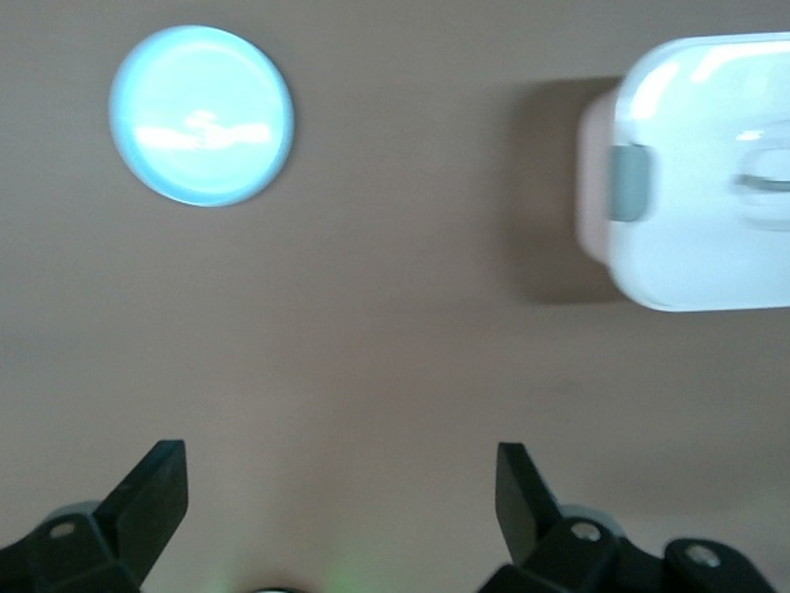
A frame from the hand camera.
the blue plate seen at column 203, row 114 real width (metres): 0.20
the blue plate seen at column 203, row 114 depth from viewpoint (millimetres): 570
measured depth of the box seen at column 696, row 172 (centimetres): 45
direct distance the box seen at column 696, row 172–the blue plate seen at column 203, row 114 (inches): 19
